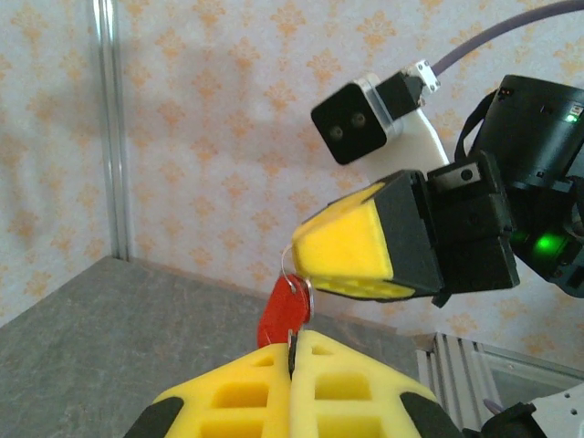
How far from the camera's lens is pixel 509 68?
1.747 ft

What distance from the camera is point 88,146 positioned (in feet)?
2.297

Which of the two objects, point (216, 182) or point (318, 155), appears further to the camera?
point (216, 182)

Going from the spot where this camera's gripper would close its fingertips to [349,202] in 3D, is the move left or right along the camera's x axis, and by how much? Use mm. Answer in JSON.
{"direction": "right", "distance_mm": 29}

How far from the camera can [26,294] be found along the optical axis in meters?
0.639

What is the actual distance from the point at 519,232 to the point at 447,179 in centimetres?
9.6

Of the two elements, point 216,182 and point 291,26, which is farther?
point 216,182

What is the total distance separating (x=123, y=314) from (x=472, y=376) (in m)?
0.641

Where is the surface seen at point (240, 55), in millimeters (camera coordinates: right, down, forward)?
(-83, -289, 626)

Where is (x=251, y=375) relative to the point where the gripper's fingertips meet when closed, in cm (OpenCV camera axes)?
(-0.8, -0.3, -2.2)

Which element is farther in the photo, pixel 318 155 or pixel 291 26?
pixel 318 155

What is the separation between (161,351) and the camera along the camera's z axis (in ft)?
1.961

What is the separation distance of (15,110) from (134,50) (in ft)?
0.771

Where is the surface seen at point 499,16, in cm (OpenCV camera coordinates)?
(30.5, -29.2, 51.1)

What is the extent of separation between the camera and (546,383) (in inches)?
25.33

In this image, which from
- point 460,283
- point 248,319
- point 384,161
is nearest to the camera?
point 460,283

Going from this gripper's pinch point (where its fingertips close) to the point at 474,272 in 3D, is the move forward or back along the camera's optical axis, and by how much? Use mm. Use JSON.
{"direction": "forward", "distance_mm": 80}

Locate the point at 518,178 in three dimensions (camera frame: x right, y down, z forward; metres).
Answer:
(0.144, -0.026, 0.222)

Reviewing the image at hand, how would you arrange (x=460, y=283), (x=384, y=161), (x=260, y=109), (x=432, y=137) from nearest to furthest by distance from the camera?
(x=460, y=283) < (x=432, y=137) < (x=384, y=161) < (x=260, y=109)

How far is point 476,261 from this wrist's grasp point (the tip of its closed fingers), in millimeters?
121

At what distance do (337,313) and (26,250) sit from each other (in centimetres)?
60.2

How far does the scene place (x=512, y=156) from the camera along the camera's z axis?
8.72 inches

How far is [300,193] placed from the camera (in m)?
0.698

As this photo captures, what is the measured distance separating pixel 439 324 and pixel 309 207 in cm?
35.6

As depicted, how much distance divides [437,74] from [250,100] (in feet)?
1.559

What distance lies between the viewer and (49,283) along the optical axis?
2.251 ft

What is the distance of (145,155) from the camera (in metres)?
0.753
